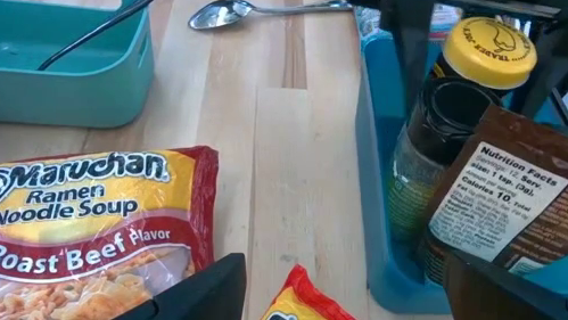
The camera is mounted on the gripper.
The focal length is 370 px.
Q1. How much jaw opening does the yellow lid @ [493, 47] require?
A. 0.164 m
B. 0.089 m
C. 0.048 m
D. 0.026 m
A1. C. 0.048 m

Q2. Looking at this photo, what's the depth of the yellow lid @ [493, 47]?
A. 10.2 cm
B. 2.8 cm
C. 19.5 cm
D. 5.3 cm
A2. C. 19.5 cm

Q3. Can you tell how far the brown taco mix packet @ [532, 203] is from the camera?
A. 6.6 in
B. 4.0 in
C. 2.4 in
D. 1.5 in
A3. A. 6.6 in

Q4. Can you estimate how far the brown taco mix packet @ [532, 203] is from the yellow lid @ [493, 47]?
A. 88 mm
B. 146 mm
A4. A. 88 mm

